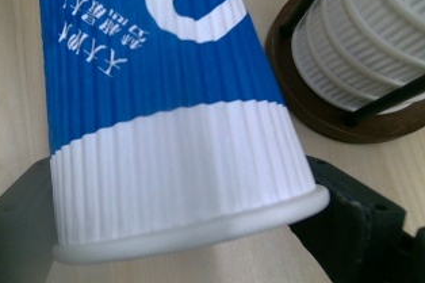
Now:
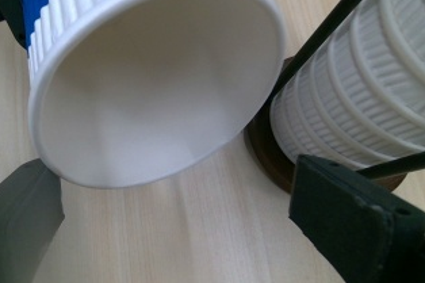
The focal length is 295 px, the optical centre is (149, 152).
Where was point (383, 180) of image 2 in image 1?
[421, 111]
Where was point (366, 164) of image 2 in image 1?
[408, 80]
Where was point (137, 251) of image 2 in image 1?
hidden
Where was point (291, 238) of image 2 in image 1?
hidden
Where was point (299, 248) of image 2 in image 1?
hidden
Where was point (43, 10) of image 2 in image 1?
moved
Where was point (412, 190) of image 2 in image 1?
out of view
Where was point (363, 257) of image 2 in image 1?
on the gripper
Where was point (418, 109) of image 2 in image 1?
out of view
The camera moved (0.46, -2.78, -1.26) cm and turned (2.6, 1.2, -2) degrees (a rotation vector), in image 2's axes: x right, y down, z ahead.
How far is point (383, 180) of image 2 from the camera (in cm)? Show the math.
Match in image 1: (421, 111)
Lens distortion: small
With the camera's turn undone = (421, 111) rotated by (-2.6, -1.2, 2) degrees = (410, 134)
Disparity in y = 134 - 180 = -46 px
Pixels from centre = 134 - 152 = -18 px
Depth = (focal length * move down - pixels from centre * move ahead) / disparity = (295 * (-2.78) - (-18) * (-1.26)) / (-46) = (-820.1 - 22.68) / (-46) = -842.78 / (-46) = 18.3 cm
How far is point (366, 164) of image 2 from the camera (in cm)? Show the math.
Match in image 1: (408, 80)
Lens distortion: small
With the camera's turn undone = (408, 80) rotated by (-2.6, -1.2, 2) degrees = (397, 104)
Disparity in y = 104 - 164 = -60 px
Pixels from centre = 104 - 152 = -48 px
Depth = (focal length * move down - pixels from centre * move ahead) / disparity = (295 * (-2.78) - (-48) * (-1.26)) / (-60) = (-820.1 - 60.48) / (-60) = -880.58 / (-60) = 14.7 cm
